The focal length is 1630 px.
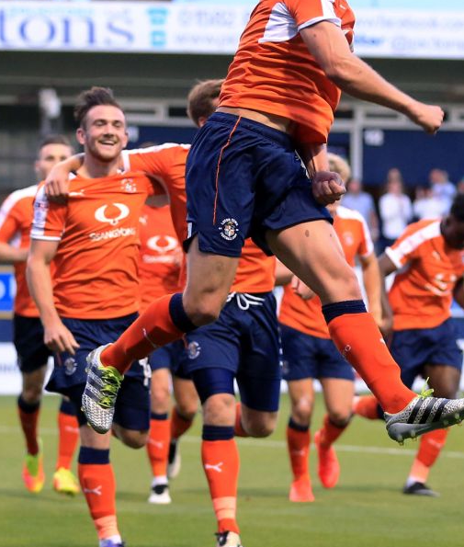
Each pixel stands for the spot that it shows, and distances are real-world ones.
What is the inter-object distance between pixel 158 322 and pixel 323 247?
33.4 inches

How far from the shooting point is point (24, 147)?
3147 cm

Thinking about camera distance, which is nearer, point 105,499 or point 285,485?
point 105,499

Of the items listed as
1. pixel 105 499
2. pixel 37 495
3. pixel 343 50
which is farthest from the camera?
pixel 37 495

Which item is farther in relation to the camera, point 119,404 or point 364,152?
point 364,152

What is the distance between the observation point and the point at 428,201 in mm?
26972

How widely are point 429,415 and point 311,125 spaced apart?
1.31m

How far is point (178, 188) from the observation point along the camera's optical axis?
9.08 metres

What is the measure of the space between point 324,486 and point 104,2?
18.2m

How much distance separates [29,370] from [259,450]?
14.9 feet

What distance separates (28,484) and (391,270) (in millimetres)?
3147

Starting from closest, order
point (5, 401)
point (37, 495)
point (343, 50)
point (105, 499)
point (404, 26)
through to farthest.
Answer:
point (343, 50)
point (105, 499)
point (37, 495)
point (5, 401)
point (404, 26)

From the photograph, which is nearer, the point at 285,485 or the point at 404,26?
the point at 285,485

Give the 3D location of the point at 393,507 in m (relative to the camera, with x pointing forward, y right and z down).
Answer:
(11.18, 1.10, 1.60)

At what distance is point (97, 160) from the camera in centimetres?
890

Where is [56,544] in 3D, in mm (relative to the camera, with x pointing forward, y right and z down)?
(9161, -973, 1503)

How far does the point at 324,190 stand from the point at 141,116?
84.2 feet

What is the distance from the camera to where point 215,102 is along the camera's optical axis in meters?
9.00

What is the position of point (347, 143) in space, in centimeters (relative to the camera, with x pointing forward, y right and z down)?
(3256, 232, -259)

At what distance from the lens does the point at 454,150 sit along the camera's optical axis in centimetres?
3281

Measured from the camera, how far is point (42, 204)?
874 cm

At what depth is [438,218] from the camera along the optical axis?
1283 centimetres

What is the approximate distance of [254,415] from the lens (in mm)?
9039
